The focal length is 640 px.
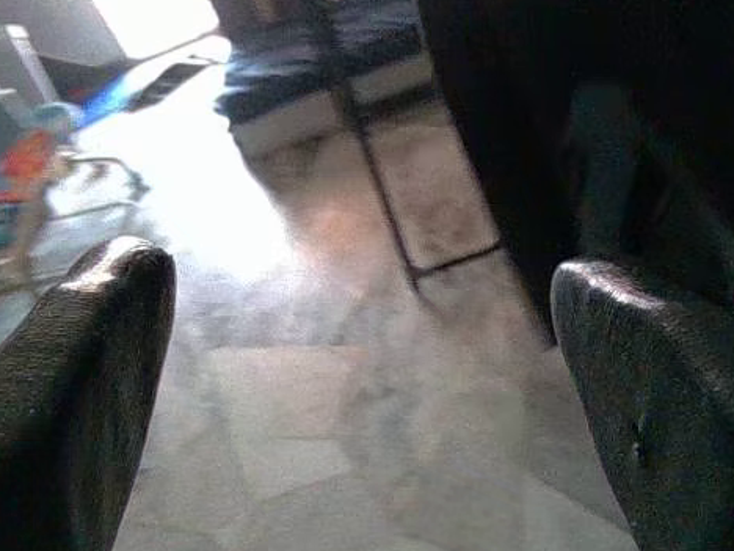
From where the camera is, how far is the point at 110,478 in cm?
7.3

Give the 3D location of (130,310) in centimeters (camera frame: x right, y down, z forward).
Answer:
(-2.9, 0.4, 7.7)

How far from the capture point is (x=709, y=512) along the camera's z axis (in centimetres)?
6.8

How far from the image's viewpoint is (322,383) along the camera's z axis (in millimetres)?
1139

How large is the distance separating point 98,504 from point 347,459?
970 millimetres

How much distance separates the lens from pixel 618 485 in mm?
85

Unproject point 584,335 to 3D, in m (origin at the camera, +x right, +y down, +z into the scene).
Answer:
(0.031, 0.008, 0.094)

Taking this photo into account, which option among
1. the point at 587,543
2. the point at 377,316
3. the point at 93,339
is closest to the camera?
the point at 93,339

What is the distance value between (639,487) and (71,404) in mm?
65

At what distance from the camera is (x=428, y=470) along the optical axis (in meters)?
0.953

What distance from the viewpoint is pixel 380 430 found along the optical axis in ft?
3.360

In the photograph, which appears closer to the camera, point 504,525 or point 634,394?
point 634,394

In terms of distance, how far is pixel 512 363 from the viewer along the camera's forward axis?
104.9 cm

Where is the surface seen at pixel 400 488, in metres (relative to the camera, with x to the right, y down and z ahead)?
(0.047, 0.306, 0.943)

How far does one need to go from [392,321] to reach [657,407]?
1.131 meters

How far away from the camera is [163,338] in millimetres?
96

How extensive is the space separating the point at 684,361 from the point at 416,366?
3.426 feet

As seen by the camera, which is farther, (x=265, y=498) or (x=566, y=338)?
(x=265, y=498)

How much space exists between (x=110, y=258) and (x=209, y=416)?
1.128 m

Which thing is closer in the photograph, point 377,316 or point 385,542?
point 385,542

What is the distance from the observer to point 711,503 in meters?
0.067

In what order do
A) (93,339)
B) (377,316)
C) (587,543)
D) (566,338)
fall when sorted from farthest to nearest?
(377,316) → (587,543) → (566,338) → (93,339)
